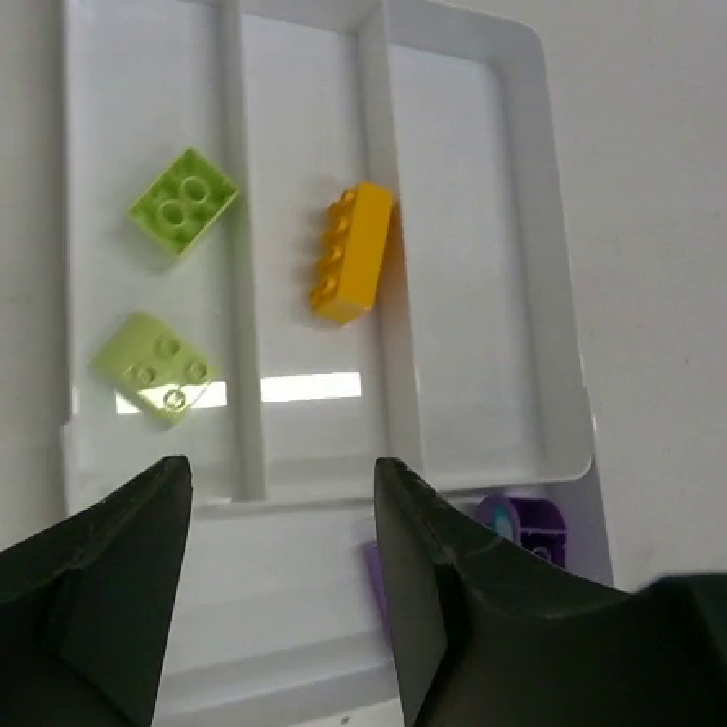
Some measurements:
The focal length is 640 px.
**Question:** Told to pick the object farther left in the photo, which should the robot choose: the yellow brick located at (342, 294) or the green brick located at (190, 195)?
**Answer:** the green brick

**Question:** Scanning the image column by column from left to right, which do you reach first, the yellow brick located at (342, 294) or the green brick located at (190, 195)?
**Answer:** the green brick

